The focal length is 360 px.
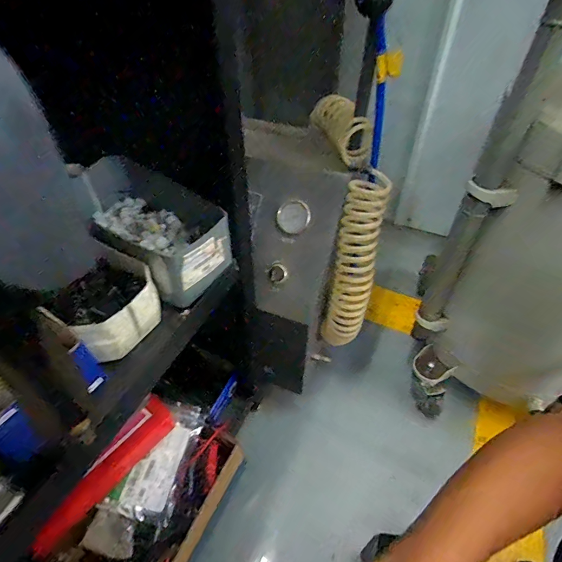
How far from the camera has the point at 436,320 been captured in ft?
2.496

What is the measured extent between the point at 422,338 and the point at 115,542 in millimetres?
693

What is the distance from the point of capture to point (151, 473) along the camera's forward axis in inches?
23.27

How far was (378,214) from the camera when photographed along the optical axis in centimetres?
60.3

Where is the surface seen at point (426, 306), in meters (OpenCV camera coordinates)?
(0.302, 0.052, 0.755)

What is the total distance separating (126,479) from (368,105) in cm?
68.2

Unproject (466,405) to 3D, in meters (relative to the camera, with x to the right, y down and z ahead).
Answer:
(0.401, 0.269, 0.787)

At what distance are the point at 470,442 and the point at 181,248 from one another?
2.389ft

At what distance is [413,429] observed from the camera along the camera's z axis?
0.794 metres

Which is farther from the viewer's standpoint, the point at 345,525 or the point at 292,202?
the point at 345,525

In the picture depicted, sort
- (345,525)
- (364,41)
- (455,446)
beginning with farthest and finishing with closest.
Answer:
(455,446)
(345,525)
(364,41)

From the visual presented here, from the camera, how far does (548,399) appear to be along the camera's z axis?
72.3 centimetres

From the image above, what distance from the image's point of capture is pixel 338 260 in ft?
2.055

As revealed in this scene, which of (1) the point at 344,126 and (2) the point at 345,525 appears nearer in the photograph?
(1) the point at 344,126

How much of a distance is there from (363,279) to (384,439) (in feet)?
1.246

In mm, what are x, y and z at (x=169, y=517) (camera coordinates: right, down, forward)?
(-173, 368, 565)

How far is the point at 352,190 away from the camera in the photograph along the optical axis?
58.1cm

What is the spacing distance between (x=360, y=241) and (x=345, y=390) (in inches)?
14.62

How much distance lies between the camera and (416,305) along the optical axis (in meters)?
1.076

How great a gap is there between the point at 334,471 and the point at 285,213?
52.7 centimetres

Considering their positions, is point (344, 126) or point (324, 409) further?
point (324, 409)

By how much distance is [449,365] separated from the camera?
0.817 metres

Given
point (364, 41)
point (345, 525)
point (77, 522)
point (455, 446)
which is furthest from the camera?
point (455, 446)
